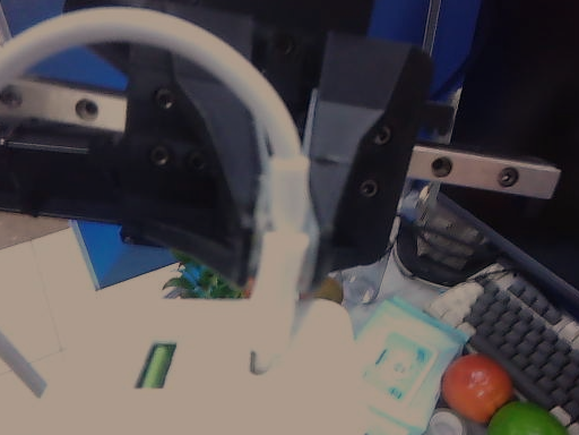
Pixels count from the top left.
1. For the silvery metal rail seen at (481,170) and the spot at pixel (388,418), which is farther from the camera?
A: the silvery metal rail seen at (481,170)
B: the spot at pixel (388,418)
B
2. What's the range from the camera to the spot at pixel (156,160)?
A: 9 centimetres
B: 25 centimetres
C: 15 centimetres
C
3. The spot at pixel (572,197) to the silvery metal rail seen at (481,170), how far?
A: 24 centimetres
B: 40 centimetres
B
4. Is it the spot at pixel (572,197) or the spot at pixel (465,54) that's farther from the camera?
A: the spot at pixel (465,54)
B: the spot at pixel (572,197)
A
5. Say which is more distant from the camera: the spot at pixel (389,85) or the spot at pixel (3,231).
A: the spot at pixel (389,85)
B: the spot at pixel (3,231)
B
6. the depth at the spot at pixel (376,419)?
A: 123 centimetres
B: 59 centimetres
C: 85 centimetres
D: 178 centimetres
B
